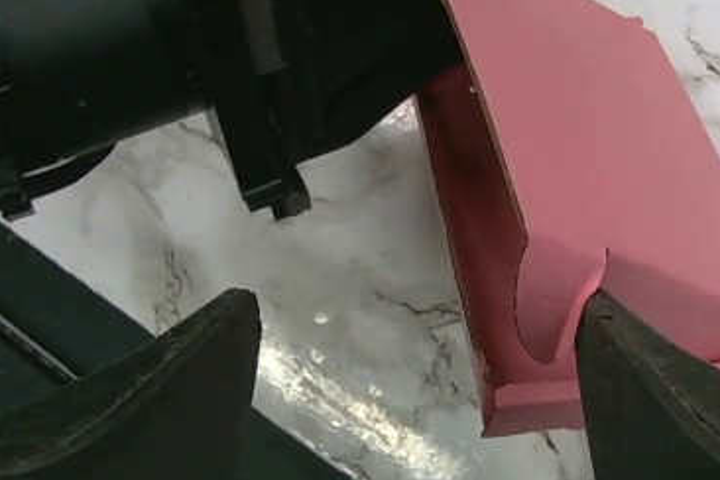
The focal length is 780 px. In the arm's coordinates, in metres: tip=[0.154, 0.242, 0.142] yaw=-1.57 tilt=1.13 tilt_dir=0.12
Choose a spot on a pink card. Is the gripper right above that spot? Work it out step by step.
Pink card: at (581, 176)
Where the gripper would land: (519, 347)
Gap right in the picture ≈ 0.033 m
Gap up in the picture ≈ 0.028 m
Picture right, in the arm's axes = (cos(yaw), sin(yaw)) = (cos(-1.57), sin(-1.57)) = (0.001, -1.000)
Picture up, in the arm's axes = (-sin(yaw), cos(yaw)) = (1.000, 0.001)
Move = gap right × picture right + gap up × picture up = 0.033 × (0.001, -1.000) + 0.028 × (1.000, 0.001) = (0.028, -0.033) m
New position = tip + move = (0.154, 0.242) + (0.028, -0.033) = (0.182, 0.209) m
Length of the move = √(0.028² + (-0.033)²) = 0.043 m
Lined up (within 0.02 m)? 0.043 ≥ 0.02, so no
